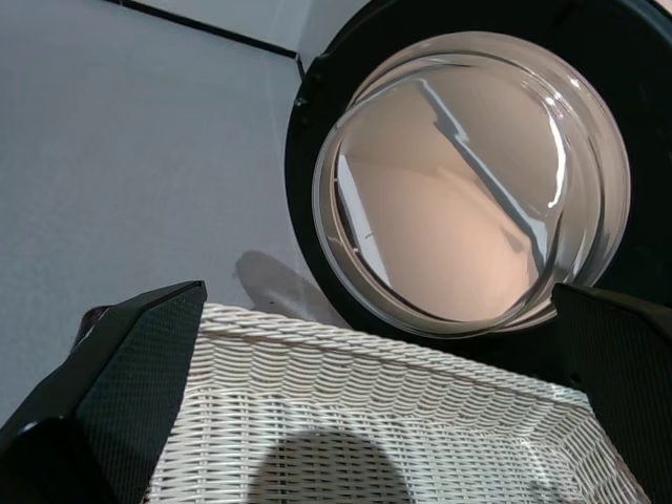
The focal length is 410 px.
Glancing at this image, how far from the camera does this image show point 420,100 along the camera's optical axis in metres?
0.351

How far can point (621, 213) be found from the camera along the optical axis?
0.992 feet

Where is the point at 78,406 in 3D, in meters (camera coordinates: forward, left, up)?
(0.062, 0.039, -0.023)

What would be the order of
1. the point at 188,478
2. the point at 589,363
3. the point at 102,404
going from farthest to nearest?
the point at 188,478 → the point at 589,363 → the point at 102,404

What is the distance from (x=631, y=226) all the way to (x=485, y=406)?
17.5cm

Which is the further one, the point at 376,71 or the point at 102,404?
the point at 376,71

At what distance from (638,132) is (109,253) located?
715mm

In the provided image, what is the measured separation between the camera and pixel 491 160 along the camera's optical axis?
0.338 meters

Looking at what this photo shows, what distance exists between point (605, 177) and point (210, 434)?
0.322m

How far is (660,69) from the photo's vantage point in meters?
0.263

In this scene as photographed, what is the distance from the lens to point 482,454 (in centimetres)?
32.9

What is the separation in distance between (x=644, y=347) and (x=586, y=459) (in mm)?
355

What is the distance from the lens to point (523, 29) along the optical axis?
0.976ft

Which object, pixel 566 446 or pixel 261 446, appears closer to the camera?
pixel 261 446

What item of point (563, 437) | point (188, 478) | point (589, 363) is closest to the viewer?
point (589, 363)

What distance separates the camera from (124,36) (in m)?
1.192

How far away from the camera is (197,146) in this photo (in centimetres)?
96.9

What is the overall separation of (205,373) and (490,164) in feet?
0.887

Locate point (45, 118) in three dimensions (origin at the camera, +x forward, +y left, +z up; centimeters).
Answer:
(84.6, 60.0, 28.8)

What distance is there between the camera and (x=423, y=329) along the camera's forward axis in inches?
16.39

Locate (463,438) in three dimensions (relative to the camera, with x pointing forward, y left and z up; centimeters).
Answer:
(32.3, -10.3, -14.5)

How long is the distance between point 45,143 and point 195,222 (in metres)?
0.336
